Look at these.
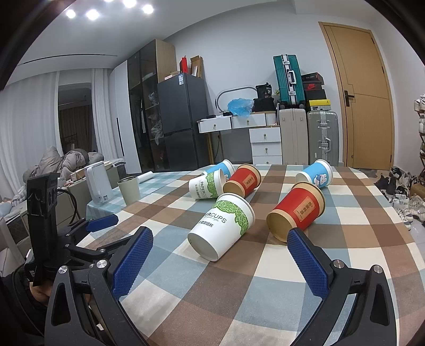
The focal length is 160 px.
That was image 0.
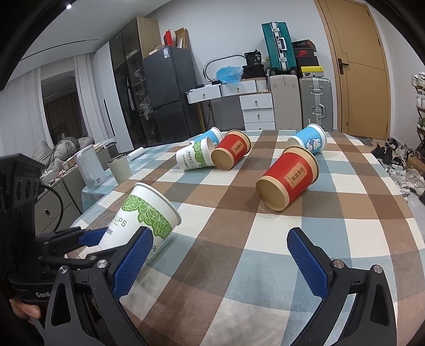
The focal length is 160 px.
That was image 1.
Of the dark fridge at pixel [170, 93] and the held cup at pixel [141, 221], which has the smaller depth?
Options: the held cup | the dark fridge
the held cup
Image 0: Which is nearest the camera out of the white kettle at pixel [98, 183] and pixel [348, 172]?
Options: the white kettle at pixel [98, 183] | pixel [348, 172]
pixel [348, 172]
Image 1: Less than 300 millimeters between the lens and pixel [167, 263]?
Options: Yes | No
Yes
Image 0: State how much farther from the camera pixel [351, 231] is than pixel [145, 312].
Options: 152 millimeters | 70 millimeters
70 millimeters
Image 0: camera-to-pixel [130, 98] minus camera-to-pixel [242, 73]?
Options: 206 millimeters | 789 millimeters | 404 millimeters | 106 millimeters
404 millimeters
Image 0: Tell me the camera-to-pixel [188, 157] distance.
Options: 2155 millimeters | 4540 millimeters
2155 millimeters
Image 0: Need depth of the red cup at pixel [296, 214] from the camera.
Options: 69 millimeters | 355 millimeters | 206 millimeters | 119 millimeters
206 millimeters
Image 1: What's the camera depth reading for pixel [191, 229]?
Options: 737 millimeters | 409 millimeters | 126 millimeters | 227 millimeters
227 millimeters
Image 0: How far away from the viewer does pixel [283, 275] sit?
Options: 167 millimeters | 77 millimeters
167 millimeters
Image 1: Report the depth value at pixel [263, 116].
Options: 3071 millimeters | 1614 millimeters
1614 millimeters
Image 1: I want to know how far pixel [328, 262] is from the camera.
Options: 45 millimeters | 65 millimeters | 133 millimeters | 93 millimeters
65 millimeters
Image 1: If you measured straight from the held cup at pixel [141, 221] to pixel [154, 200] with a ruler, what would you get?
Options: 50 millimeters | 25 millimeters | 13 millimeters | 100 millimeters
25 millimeters
